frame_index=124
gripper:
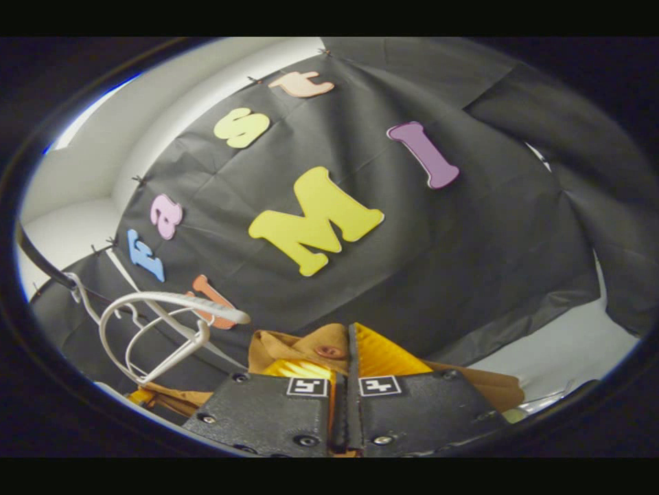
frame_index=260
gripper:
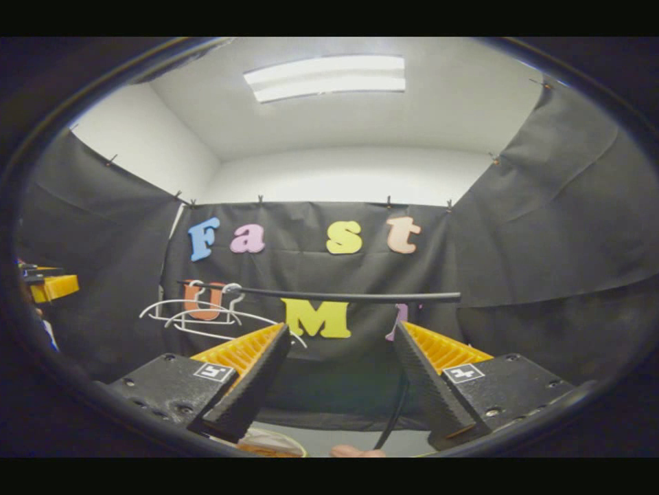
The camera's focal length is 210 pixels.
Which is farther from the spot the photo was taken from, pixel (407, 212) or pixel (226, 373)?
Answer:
pixel (407, 212)
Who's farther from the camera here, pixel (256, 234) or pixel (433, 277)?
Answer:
pixel (256, 234)
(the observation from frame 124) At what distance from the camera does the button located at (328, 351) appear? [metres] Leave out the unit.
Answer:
0.099
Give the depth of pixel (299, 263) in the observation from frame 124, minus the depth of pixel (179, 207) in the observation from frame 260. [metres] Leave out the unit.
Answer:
-0.384
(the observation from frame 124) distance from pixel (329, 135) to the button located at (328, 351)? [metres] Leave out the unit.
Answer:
0.581
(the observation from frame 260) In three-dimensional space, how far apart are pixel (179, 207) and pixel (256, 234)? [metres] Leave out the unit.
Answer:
0.649
